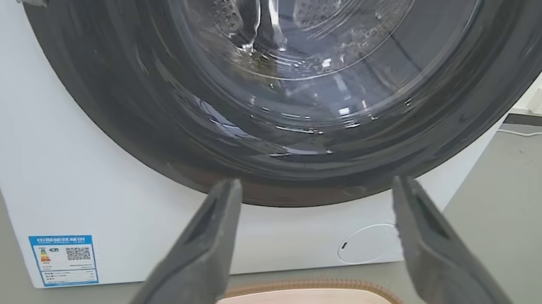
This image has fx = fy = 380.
1. So how far away from us is the spot at pixel (268,242) in this picture? Report lengths in millimeters. Just the number.
543
2. How much distance separates the camera from the spot at pixel (89,54)? Report lengths in millimeters. Just the number.
314
3. How far does the camera sit from the spot at pixel (374,89)? Report lengths in millimeters. Just the number.
410
4. For this image, determine the depth of the spot at pixel (17,193). Report lengths in millimeters. Just the number.
425
5. Can you estimate how far the spot at pixel (17,193) is from the spot at pixel (89,54)? Report lengths in millimeters. Just the number.
201
6. The spot at pixel (149,101) vs the spot at pixel (291,288): is the first one farther from the camera?
no
7. Find the distance between the spot at pixel (291,288) and the spot at pixel (268,242). Report lengths in millimeters. Just the number.
93
8. How far is the spot at pixel (133,173) from where the picture was taken? Report lengths in millimeters. Just the number.
428
